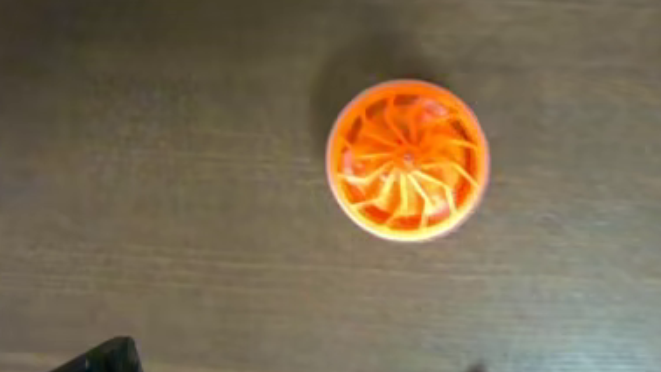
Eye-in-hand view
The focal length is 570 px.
Tell me the distance from the viewpoint to point (632, 89). (in cm)
Answer:
About 19 cm from the camera.
If I'm looking through this camera, how far away is point (492, 362)? (in cm)
Answer:
Around 20 cm.
Estimate the camera's range to point (567, 121). (in cm)
Answer:
Point (567, 121) sits about 20 cm away.
how far between point (546, 147) and point (492, 362)
(in cm)
Answer:
Somewhere around 8 cm.
How far off is point (411, 278) from point (567, 121)? (in cm)
Answer:
Estimated: 8 cm.
At what distance from the camera does point (270, 248) appear? (in cm)
Answer:
21 cm, roughly.
Give an estimate of the distance between point (632, 89) and point (270, 248). (in cm)
Answer:
Just about 14 cm.
